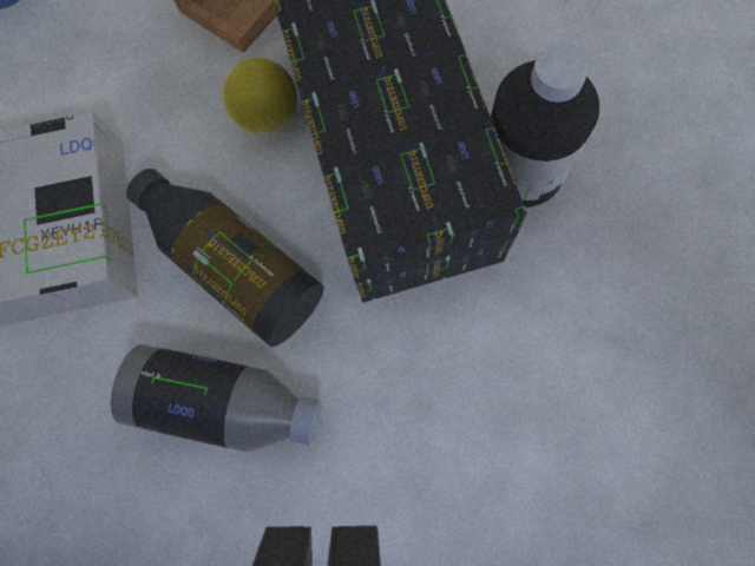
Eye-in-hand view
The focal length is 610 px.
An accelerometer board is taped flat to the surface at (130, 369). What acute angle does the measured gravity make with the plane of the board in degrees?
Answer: 72 degrees
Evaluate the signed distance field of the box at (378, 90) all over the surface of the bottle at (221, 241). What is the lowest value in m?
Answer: 0.022 metres
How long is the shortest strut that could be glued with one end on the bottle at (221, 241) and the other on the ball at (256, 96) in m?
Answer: 0.058 metres
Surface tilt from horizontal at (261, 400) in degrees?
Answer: 34 degrees
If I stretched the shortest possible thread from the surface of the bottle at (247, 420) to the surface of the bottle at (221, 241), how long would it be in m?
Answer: 0.016 metres
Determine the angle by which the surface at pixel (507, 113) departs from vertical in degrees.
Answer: 37 degrees
